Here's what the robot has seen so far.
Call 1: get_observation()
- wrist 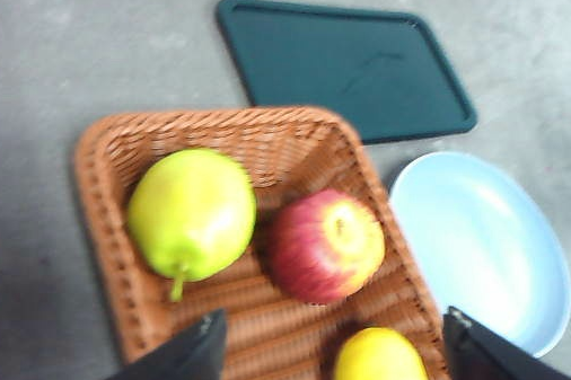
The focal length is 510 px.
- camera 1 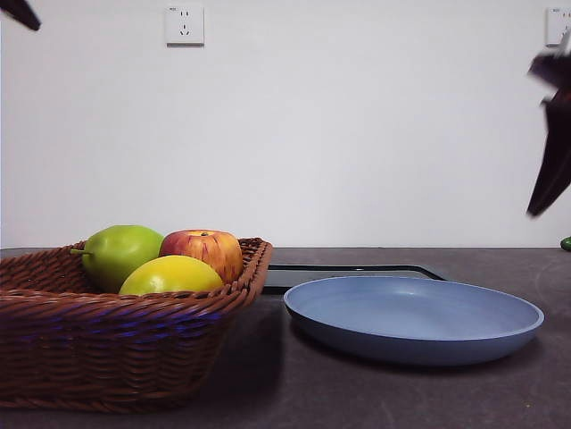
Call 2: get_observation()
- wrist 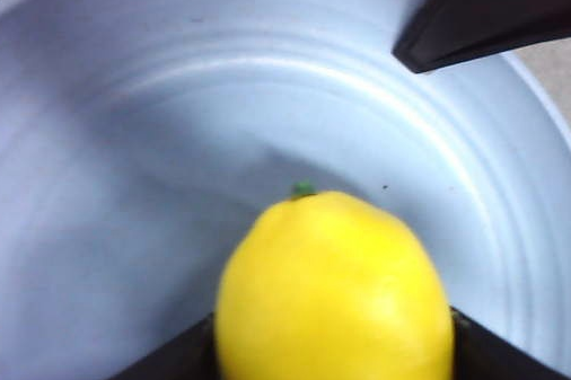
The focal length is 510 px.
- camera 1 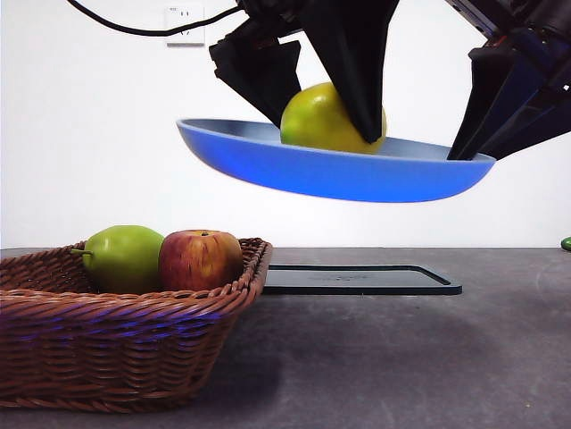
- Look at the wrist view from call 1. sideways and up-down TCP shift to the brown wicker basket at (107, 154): Left by 5 inches, up by 0 inches.
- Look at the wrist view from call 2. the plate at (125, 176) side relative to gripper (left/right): Left.
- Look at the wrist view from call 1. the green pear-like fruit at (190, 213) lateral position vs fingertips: Left by 3 inches.
